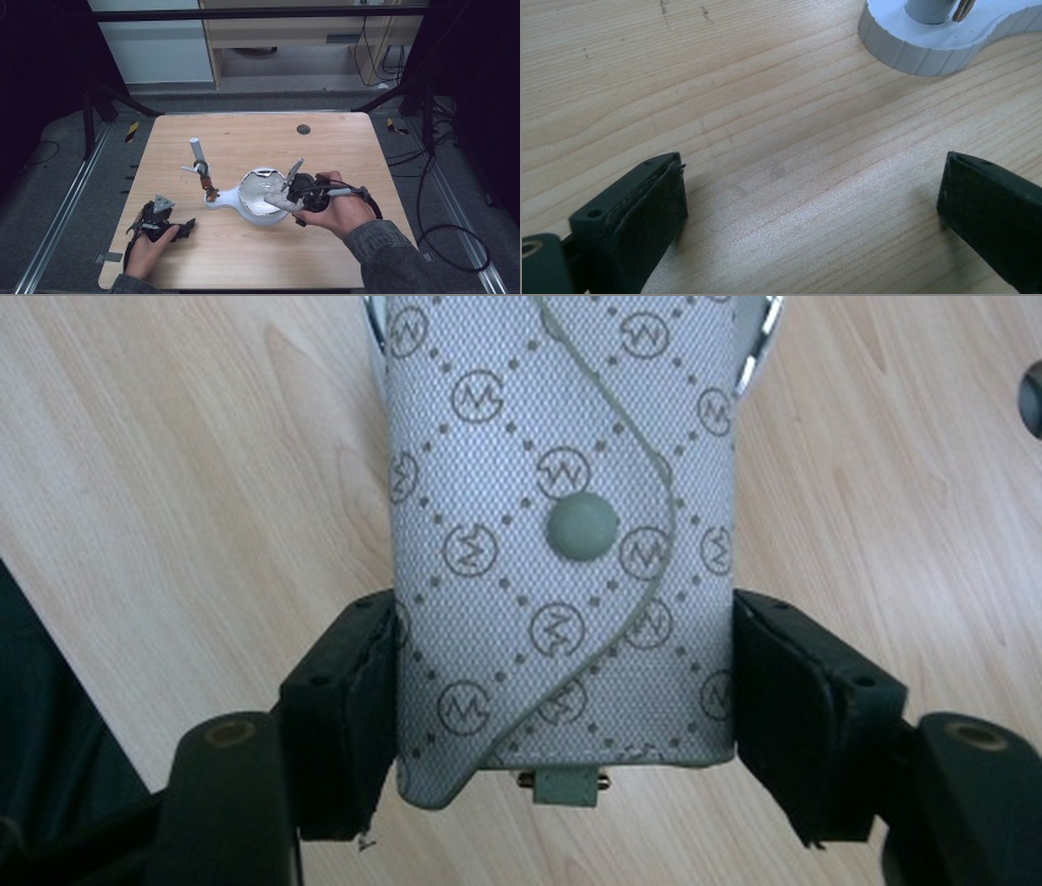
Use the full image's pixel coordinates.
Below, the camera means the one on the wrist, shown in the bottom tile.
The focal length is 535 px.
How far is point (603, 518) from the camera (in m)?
0.082
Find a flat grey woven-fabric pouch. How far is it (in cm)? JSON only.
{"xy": [558, 528], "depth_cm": 8.2}
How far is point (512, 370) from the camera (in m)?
0.082
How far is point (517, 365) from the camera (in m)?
0.082
